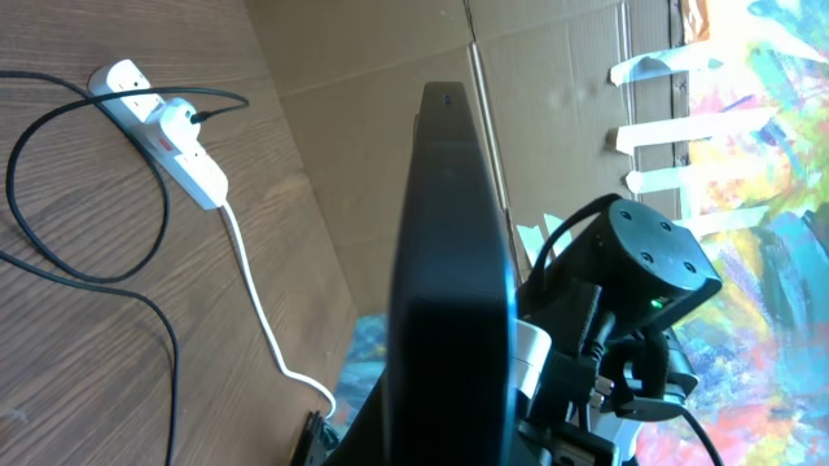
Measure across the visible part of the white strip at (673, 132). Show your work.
Actual size: about 33.8 cm
Endpoints: (612, 143), (770, 117)
Size in pixels = sqrt((770 - 612)^2 + (143 - 117)^2) = 160 px
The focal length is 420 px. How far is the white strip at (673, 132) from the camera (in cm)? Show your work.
Depth = focal length * actual size / size in pixels = 420 * 33.8 / 160 = 88.7 cm
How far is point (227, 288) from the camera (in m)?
0.602
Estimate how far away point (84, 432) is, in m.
0.361
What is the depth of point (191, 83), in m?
0.626
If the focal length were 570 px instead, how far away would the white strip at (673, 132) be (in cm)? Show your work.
Depth = focal length * actual size / size in pixels = 570 * 33.8 / 160 = 120.4 cm
